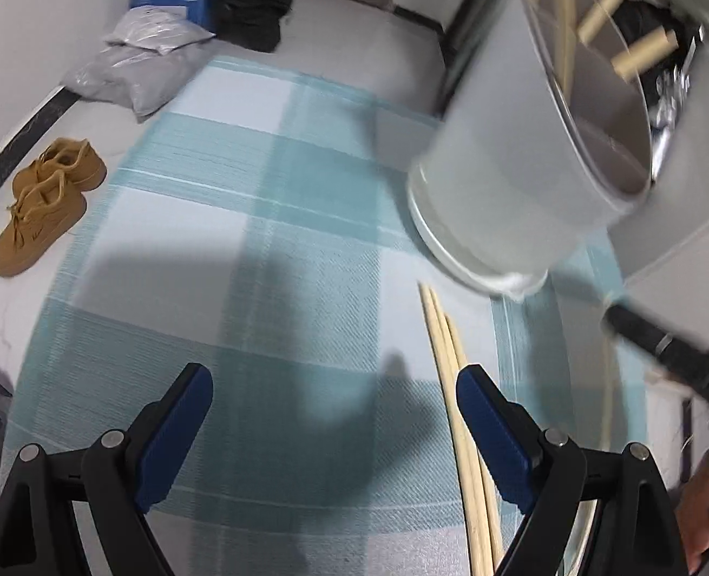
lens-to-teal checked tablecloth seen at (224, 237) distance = 6.0 inches
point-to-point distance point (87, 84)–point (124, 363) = 39.0 inches
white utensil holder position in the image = (512, 156)
